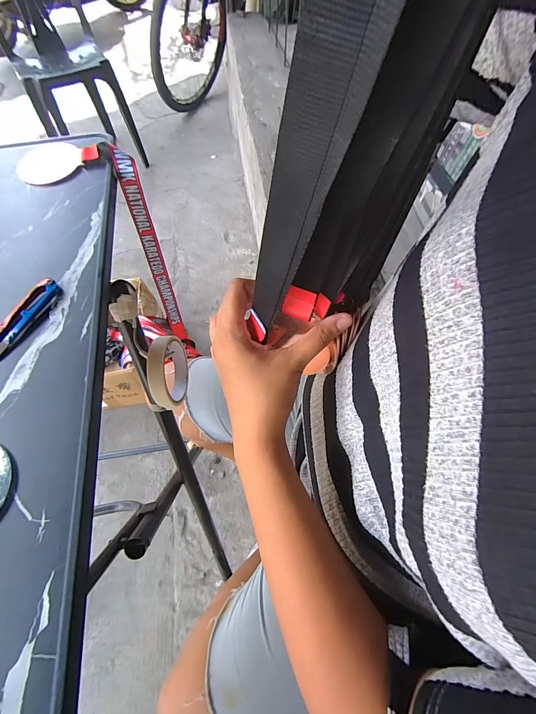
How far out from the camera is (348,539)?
0.26 metres

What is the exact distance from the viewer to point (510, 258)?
14.3cm

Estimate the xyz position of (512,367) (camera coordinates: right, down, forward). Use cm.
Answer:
(10.3, 0.5, 13.3)

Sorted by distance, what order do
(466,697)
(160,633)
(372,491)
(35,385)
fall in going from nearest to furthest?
1. (466,697)
2. (372,491)
3. (35,385)
4. (160,633)

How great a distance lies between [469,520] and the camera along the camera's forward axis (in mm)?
122

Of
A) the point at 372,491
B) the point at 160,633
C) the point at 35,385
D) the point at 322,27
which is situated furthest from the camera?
the point at 160,633

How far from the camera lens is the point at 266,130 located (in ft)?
3.75

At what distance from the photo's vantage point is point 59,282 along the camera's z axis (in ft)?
1.02

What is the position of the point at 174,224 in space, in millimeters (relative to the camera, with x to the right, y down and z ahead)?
(-432, -603, 1467)

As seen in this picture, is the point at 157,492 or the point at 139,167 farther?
the point at 139,167

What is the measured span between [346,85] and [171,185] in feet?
5.74

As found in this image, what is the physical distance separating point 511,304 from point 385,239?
90 millimetres

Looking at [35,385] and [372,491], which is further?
[35,385]

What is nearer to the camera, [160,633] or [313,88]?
[313,88]

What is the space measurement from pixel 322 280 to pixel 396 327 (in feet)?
0.21

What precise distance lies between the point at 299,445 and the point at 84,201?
1.270 ft

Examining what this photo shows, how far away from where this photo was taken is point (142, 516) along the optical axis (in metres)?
0.39

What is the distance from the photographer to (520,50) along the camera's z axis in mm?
185

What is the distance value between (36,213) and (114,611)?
0.88 m

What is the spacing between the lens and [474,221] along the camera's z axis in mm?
156

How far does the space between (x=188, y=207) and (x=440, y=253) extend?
1597 millimetres

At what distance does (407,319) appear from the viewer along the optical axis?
19.0cm

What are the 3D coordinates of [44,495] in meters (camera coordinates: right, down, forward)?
(-0.157, 0.098, 0.213)
